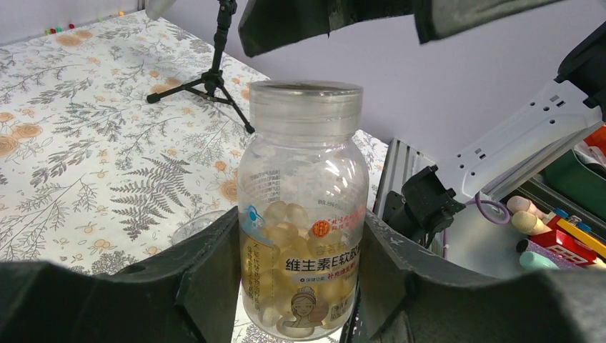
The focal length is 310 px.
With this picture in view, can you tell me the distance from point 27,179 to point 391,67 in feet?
2.255

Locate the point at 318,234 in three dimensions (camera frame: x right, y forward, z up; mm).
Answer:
(5, 102, -20)

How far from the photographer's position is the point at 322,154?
98 mm

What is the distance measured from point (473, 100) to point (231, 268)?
739mm

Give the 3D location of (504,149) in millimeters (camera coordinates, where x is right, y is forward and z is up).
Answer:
(270, 411, 34)

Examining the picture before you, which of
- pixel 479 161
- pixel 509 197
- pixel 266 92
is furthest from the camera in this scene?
pixel 509 197

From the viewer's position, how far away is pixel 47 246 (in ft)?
1.145

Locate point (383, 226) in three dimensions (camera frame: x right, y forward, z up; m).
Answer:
(0.030, 0.116, -0.019)

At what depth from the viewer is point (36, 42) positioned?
0.554 m

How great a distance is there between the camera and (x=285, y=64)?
30.55 inches

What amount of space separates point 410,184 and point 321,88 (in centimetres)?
43.0

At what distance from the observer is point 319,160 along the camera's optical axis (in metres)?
0.098

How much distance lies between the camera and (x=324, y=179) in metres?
0.099

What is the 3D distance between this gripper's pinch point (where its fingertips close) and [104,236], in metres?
0.341

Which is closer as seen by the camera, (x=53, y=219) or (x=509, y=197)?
(x=53, y=219)

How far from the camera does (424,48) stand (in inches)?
26.00

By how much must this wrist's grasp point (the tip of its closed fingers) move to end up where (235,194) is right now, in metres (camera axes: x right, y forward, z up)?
(-0.109, 0.348, -0.014)

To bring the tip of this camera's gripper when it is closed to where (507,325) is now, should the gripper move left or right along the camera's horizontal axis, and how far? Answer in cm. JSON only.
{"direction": "right", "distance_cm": 3.1}

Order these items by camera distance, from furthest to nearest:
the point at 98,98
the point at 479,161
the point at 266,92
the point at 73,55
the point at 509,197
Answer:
1. the point at 509,197
2. the point at 73,55
3. the point at 98,98
4. the point at 479,161
5. the point at 266,92

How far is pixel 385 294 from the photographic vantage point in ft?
0.302

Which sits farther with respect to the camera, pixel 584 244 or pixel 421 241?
pixel 584 244

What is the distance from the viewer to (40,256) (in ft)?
1.115

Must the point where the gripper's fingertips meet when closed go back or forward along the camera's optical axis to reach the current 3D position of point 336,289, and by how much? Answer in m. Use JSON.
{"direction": "back", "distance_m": 0.037}

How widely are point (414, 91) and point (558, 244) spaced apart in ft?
1.487

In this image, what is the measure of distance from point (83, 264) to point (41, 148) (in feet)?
0.635

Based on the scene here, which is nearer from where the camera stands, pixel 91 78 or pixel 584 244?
pixel 91 78

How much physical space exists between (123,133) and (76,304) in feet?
1.734
